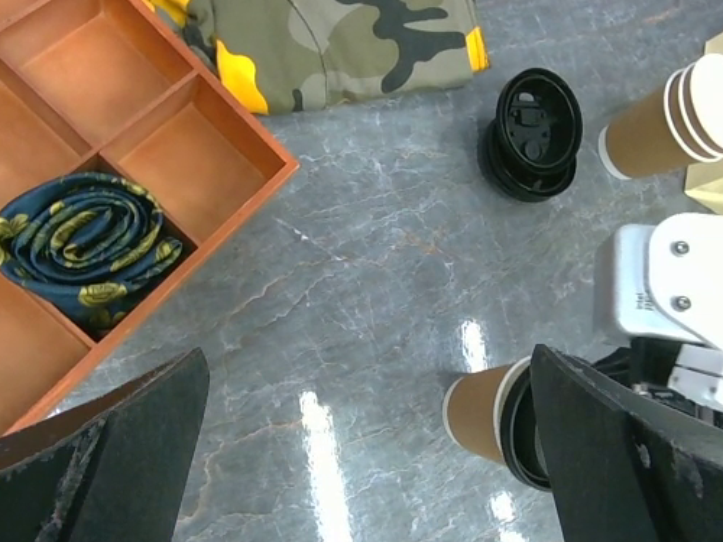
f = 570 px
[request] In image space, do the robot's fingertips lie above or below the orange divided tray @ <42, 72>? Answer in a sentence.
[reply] The robot's fingertips appear below the orange divided tray @ <42, 72> in the image.
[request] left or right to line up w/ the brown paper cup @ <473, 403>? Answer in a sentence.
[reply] It's right for the brown paper cup @ <473, 403>.
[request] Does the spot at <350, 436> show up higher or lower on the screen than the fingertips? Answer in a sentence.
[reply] The spot at <350, 436> is lower in the picture.
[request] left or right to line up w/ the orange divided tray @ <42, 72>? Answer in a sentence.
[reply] It's left for the orange divided tray.
